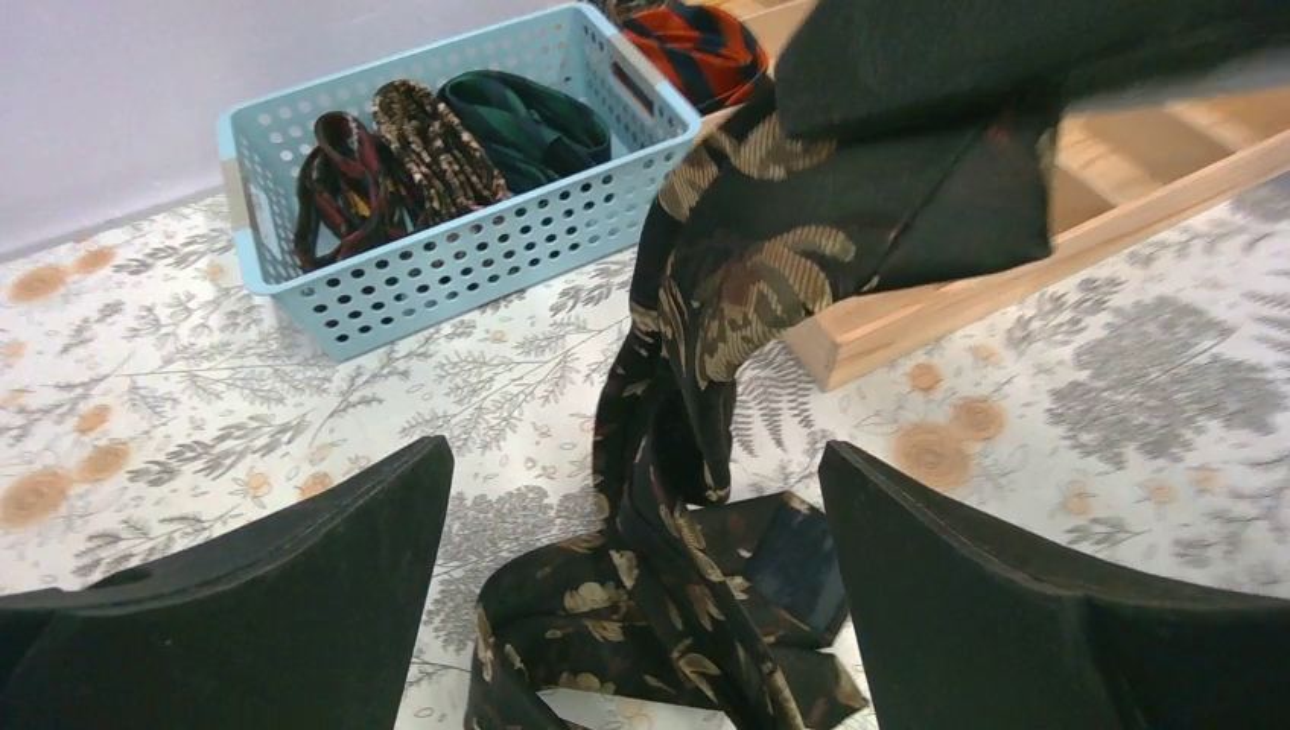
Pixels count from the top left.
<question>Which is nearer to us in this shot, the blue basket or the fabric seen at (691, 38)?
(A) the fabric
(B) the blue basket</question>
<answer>B</answer>
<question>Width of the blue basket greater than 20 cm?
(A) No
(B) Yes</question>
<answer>B</answer>
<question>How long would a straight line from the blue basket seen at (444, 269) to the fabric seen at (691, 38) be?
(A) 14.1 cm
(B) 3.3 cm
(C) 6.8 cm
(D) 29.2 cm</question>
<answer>D</answer>
